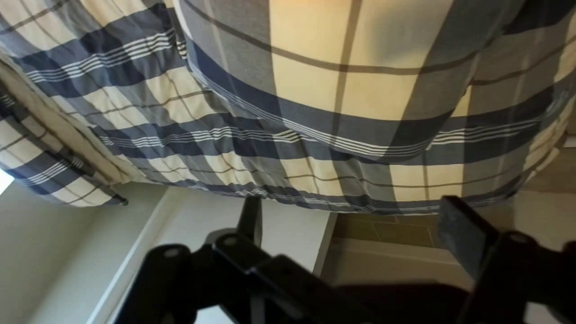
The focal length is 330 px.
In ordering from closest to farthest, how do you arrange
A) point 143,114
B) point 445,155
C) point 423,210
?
1. point 445,155
2. point 423,210
3. point 143,114

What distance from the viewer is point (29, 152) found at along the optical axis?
1.230m

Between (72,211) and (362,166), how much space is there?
5.701 ft

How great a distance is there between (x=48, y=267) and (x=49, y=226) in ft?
0.721

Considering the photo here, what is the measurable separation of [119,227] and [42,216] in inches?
14.72

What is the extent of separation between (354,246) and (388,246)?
0.181m

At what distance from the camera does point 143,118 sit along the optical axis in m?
1.087

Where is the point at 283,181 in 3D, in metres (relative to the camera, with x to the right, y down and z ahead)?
(-0.021, 0.060, 1.129)

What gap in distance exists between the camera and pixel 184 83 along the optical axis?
879 mm

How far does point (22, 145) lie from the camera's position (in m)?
1.206

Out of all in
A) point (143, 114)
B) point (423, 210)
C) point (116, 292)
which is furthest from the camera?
point (116, 292)

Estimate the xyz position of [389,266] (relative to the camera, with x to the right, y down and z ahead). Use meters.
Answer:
(0.523, 0.537, 1.726)

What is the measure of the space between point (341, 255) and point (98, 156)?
4.287ft

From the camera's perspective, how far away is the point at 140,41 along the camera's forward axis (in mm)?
795

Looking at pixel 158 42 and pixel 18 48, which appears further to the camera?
pixel 18 48

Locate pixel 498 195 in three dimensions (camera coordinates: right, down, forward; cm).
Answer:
(51.1, 7.7, 80.6)

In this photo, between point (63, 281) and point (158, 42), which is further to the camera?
point (63, 281)

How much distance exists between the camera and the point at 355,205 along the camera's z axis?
3.545 ft

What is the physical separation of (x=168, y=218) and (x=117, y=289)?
409 millimetres

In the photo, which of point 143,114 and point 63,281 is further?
point 63,281

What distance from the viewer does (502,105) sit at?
59.6 cm

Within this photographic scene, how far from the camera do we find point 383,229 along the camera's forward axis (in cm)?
171.5

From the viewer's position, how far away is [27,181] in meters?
1.325
